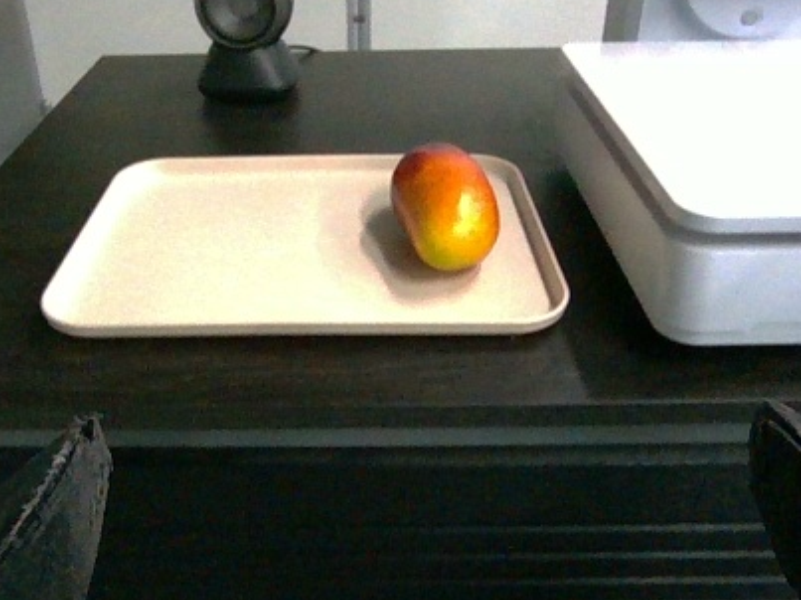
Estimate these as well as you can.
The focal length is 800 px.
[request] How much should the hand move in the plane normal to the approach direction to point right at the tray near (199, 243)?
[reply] 108 mm left / 196 mm down
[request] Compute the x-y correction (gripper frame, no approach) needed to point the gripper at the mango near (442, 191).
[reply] 45 mm right / 142 mm down
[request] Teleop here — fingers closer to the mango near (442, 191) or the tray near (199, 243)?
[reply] mango
